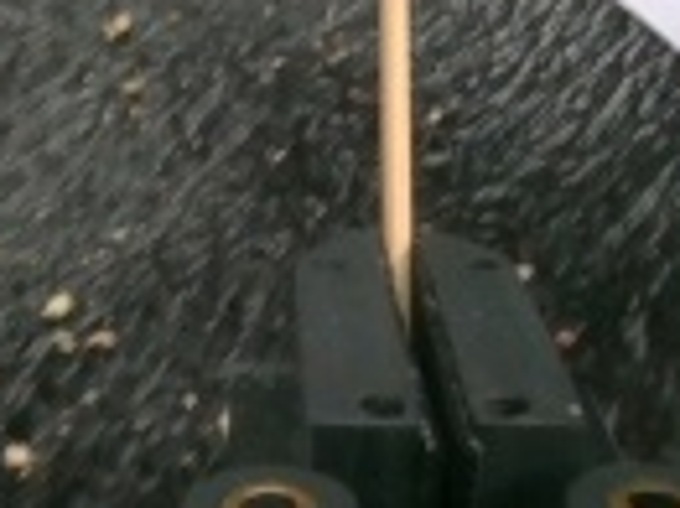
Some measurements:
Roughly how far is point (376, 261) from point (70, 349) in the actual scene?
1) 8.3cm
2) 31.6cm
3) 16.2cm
1
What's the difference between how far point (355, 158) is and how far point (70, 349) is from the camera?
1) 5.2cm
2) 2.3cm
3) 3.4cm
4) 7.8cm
1
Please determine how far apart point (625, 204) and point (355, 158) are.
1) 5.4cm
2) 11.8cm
1
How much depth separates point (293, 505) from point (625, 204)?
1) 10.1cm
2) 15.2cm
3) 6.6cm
2
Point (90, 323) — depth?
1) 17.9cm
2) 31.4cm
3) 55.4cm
1
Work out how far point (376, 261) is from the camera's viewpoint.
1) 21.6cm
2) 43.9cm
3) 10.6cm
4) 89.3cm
3
